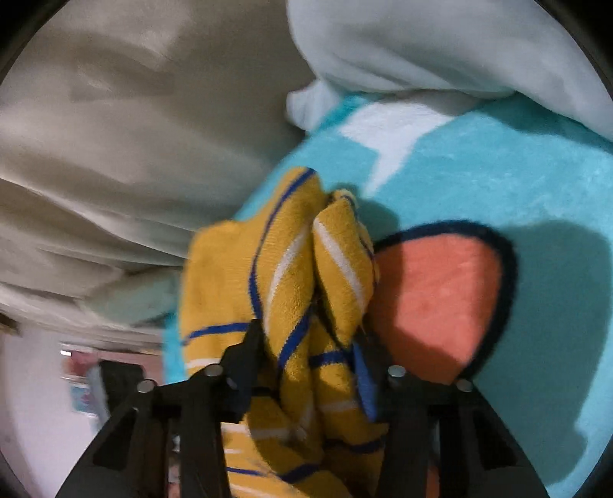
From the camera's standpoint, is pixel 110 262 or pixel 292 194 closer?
pixel 292 194

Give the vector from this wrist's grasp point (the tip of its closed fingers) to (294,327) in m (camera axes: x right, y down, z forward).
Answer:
(-0.005, -0.010, -0.034)

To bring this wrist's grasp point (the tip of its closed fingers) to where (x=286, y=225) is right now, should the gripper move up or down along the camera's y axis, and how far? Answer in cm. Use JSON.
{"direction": "up", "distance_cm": 5.4}

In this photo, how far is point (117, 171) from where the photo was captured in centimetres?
21.8

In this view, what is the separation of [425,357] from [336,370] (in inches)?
1.90

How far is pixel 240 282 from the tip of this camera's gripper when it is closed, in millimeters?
47

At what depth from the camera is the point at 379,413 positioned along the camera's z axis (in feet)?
0.200

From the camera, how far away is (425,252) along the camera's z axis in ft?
0.364

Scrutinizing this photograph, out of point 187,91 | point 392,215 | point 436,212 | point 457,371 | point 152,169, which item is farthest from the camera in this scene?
point 152,169

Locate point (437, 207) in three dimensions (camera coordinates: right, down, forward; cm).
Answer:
(7.0, -2.9, 10.6)

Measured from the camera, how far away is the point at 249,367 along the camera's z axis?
0.271 ft

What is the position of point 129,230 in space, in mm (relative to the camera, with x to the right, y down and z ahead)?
(-319, -60, 343)

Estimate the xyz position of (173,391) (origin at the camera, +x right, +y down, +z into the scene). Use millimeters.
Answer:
(-47, 47, 67)

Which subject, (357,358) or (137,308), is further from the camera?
(137,308)

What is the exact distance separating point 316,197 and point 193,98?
18.5cm

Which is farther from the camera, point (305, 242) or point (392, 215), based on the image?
point (392, 215)

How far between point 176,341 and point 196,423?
58.8 centimetres

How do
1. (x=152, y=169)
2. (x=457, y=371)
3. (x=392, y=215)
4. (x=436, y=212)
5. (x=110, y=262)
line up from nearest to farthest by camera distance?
(x=457, y=371)
(x=436, y=212)
(x=392, y=215)
(x=152, y=169)
(x=110, y=262)

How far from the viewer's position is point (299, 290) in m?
0.099

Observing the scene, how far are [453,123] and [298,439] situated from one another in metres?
0.181

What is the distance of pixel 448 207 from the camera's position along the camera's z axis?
0.101 metres

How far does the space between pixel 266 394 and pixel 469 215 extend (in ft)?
0.419

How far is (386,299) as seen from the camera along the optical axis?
4.98 inches

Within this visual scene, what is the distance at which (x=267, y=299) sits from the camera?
0.336ft

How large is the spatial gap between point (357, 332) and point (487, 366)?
6.7cm

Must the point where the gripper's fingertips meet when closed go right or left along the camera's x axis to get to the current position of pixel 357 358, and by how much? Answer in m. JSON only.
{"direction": "right", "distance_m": 0.021}

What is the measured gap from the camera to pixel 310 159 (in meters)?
0.194
